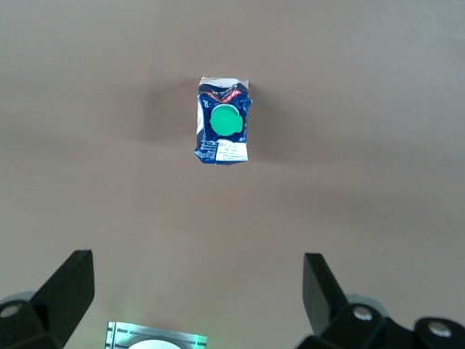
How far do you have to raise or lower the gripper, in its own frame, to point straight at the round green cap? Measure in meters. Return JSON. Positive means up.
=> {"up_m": 0.04}
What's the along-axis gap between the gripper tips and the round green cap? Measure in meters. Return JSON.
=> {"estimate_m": 0.23}
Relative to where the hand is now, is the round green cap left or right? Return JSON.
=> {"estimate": "right"}
